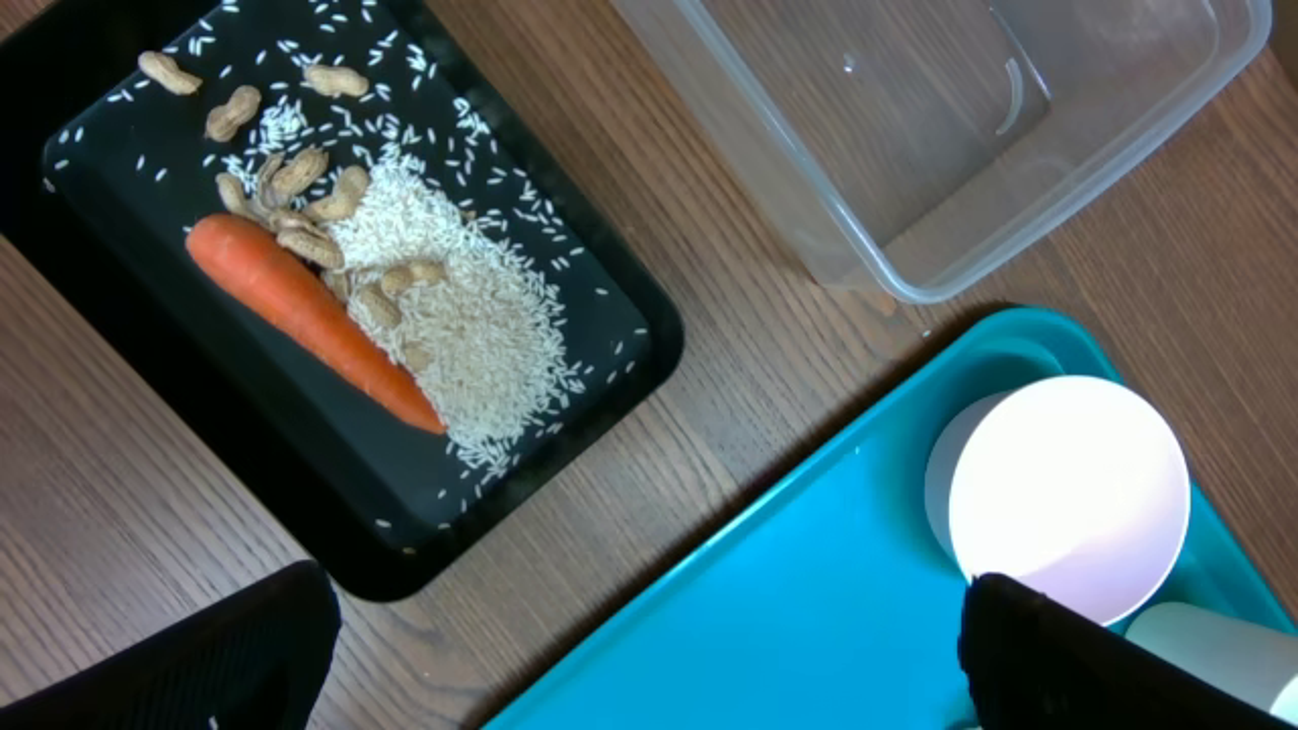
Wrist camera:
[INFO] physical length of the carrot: 5 in.
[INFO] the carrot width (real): 1 in.
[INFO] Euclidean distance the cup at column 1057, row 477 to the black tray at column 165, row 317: 17 in.
